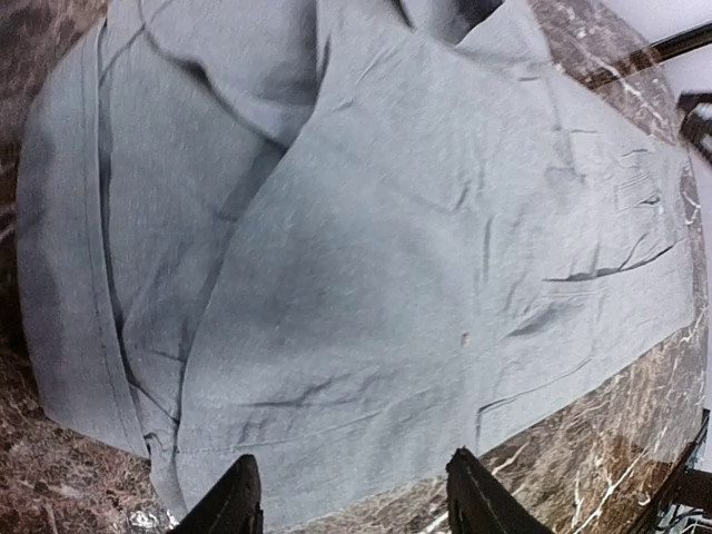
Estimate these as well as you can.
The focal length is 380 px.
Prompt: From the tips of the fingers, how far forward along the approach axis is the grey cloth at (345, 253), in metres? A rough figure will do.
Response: 0.11 metres

